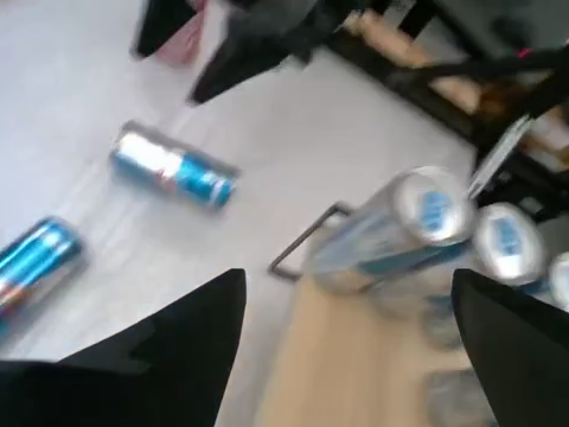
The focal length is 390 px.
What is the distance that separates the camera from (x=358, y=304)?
0.322m

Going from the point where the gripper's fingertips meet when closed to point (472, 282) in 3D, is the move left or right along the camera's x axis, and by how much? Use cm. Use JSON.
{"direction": "right", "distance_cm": 2.9}

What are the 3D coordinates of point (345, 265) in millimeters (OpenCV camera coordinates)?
(44, 37, 271)

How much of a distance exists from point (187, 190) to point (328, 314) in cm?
21.8

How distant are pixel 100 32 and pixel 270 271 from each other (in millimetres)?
383

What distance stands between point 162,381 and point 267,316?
38.8 centimetres

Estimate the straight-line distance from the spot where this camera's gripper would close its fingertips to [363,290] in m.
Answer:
0.204

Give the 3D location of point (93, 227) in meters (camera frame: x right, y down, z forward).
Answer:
(-0.200, 0.014, 0.416)

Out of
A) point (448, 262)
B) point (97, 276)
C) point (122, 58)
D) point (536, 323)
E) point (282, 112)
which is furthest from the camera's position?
point (282, 112)

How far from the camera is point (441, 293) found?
0.829 ft

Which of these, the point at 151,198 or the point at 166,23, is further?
the point at 151,198

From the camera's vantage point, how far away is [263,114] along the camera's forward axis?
56.0 cm

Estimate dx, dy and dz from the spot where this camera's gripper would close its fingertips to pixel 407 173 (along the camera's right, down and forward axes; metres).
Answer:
(0.055, -0.044, 0.114)

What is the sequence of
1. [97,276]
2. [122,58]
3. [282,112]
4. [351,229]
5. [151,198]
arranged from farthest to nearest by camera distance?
1. [282,112]
2. [122,58]
3. [151,198]
4. [97,276]
5. [351,229]

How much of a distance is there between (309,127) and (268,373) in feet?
1.148

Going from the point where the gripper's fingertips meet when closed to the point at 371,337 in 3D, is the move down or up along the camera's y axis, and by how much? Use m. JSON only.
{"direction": "down", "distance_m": 0.083}

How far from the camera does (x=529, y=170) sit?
0.724 meters

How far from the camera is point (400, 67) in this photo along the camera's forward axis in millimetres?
657

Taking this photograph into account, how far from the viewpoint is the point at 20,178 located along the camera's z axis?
16.19 inches

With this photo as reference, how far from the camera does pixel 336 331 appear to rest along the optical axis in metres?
0.304

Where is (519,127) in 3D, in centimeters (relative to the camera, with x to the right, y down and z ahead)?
(39.4, -14.4, 61.4)

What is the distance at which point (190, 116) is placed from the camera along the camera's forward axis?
514mm

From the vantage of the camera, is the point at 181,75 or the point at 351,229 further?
the point at 181,75

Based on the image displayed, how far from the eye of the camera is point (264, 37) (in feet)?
0.893

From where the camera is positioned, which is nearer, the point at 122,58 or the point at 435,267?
the point at 435,267

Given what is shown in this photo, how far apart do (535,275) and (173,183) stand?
35.0 cm

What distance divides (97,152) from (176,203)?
0.339 ft
